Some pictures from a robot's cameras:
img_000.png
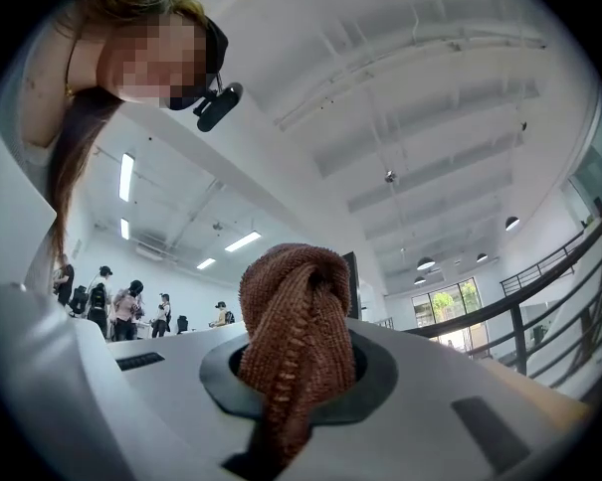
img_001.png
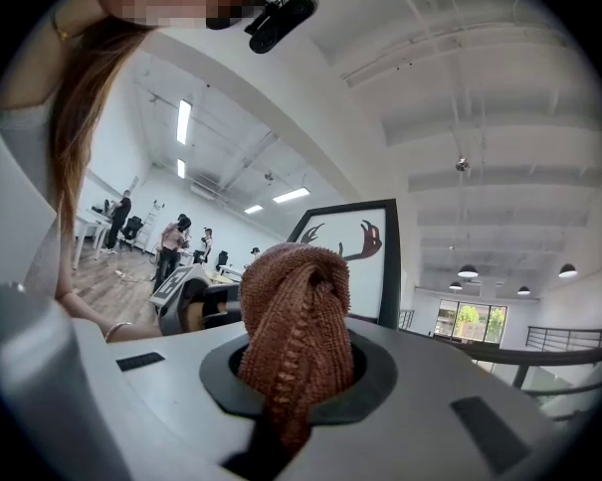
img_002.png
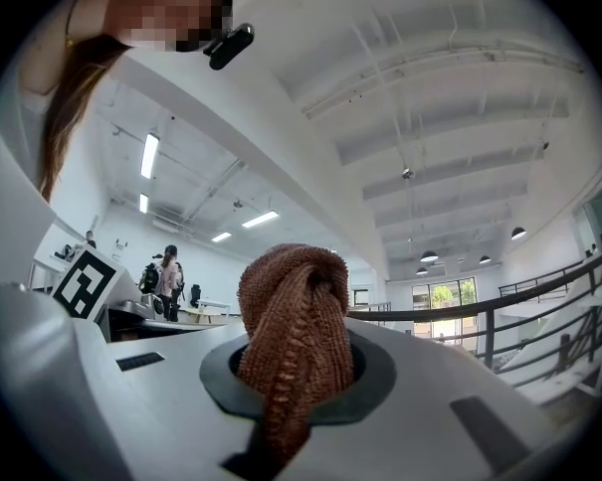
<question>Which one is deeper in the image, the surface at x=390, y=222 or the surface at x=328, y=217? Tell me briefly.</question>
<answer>The surface at x=390, y=222 is the more distant one.</answer>
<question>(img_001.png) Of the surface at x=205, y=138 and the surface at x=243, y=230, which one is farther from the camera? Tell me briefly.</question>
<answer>I think the surface at x=243, y=230.</answer>
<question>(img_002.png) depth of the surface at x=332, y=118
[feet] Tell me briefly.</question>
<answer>Depth: 6.4 ft.</answer>
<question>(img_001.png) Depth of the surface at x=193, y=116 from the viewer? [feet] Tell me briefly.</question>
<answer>Close to 7.2 ft.</answer>
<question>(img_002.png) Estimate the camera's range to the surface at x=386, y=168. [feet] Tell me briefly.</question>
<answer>The camera is 9.3 ft from the surface at x=386, y=168.</answer>
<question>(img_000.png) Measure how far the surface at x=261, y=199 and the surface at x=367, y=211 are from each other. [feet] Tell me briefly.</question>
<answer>The distance is about 10.5 ft.</answer>
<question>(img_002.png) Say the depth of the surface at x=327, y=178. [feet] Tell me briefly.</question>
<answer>Around 6.8 ft.</answer>
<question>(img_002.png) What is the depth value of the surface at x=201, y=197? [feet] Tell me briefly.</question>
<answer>Estimated at 12.8 ft.</answer>
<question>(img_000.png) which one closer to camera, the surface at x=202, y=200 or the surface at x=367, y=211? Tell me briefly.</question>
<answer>The surface at x=202, y=200 is in front.</answer>
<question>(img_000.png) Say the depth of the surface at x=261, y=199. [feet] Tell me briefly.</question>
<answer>The camera is 4.4 ft from the surface at x=261, y=199.</answer>
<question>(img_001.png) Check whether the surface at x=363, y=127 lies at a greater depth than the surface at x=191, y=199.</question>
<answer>no</answer>
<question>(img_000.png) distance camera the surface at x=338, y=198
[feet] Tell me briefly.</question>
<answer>That's 10.9 ft.</answer>
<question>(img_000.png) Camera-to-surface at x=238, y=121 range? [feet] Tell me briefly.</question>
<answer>Its depth is about 3.9 ft.</answer>
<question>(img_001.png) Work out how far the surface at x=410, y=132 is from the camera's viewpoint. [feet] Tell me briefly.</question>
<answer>Close to 5.7 ft.</answer>
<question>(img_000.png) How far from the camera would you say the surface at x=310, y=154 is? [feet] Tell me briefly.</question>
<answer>It's roughly 8.0 ft from the lens.</answer>
